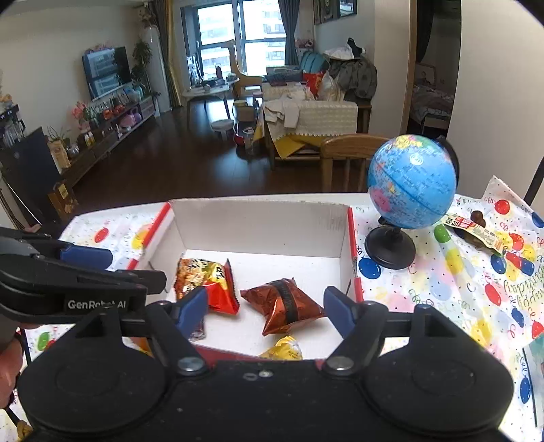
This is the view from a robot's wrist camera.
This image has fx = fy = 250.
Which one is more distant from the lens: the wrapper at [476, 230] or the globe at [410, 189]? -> My answer is the wrapper.
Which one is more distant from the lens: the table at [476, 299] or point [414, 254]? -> My answer is point [414, 254].
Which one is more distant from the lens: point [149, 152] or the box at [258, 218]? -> My answer is point [149, 152].
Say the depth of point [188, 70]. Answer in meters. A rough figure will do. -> 3.92 meters from the camera.
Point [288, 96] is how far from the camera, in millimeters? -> Looks like 1884 millimeters.
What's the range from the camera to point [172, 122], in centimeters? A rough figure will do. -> 345 centimeters, roughly.
